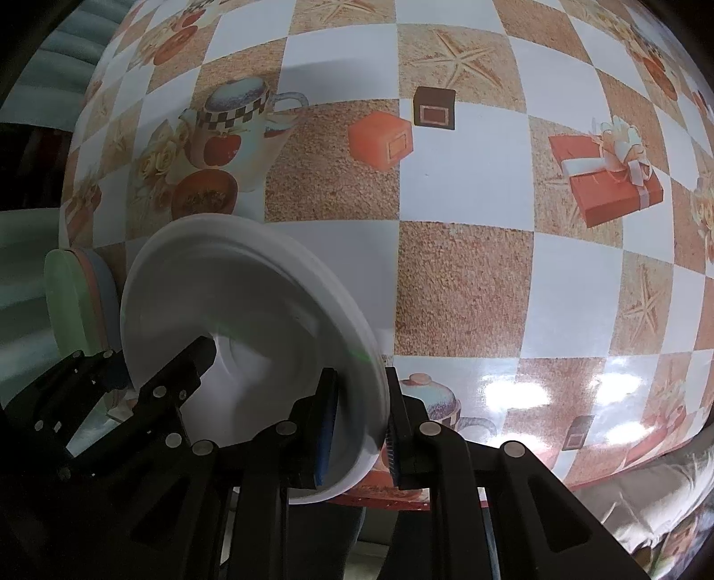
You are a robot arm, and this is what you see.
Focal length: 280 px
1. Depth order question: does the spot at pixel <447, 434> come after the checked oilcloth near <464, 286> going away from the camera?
no
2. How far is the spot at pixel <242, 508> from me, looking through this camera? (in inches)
approximately 1.8 in
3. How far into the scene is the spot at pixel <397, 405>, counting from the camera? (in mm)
approximately 95 mm
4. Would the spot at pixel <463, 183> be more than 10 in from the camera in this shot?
no
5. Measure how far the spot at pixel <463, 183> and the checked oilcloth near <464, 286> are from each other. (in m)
approximately 0.055 m
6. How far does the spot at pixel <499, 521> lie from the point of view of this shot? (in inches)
approximately 2.0 in
